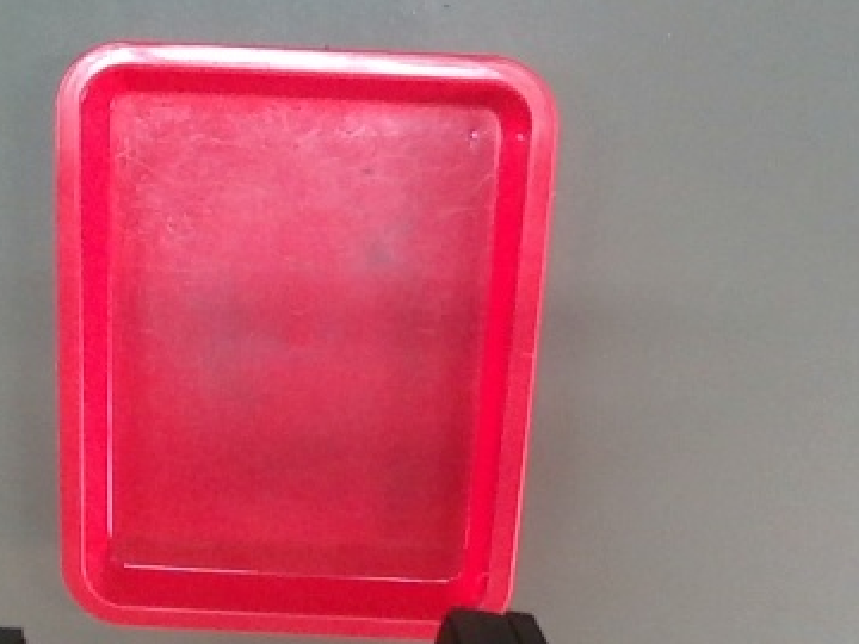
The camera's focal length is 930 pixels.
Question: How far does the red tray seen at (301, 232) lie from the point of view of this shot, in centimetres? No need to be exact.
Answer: About 52 centimetres

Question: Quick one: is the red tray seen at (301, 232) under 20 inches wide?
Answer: Yes

